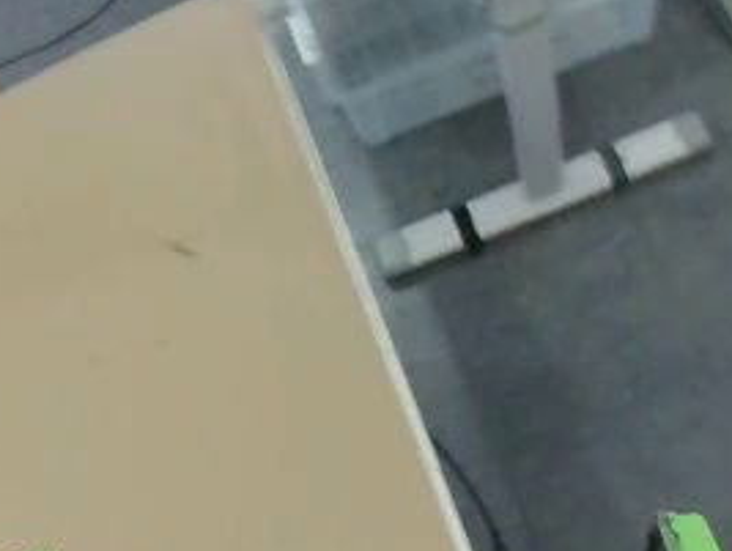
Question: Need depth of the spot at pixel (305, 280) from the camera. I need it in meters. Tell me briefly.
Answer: Estimated at 0.42 meters.

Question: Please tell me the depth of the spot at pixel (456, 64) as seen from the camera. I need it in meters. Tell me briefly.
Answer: The spot at pixel (456, 64) sits about 1.46 meters away.

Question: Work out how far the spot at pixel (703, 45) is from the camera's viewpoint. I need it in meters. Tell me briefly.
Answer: It's roughly 1.60 meters from the lens.

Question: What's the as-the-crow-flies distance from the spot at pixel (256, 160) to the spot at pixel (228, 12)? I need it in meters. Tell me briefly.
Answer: 0.09 meters

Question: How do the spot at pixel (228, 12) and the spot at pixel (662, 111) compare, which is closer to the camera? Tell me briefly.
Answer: It looks like the spot at pixel (228, 12) is nearer.

